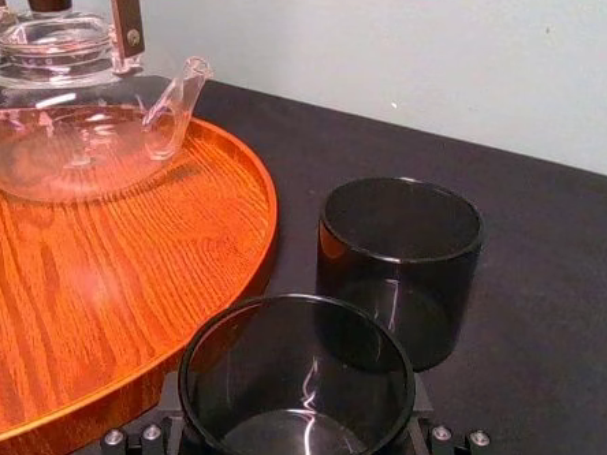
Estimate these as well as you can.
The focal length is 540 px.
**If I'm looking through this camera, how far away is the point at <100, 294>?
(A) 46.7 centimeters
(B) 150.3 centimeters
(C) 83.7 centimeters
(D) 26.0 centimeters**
(D) 26.0 centimeters

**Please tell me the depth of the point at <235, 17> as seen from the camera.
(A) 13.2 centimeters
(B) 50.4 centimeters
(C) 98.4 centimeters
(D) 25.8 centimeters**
(B) 50.4 centimeters

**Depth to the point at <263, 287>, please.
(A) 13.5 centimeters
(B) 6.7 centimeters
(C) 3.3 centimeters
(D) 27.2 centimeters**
(D) 27.2 centimeters

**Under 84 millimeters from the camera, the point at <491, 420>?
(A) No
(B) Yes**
(A) No

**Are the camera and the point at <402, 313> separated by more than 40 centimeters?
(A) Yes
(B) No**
(B) No

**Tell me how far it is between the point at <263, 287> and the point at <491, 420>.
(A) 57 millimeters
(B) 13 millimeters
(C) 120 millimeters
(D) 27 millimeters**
(C) 120 millimeters

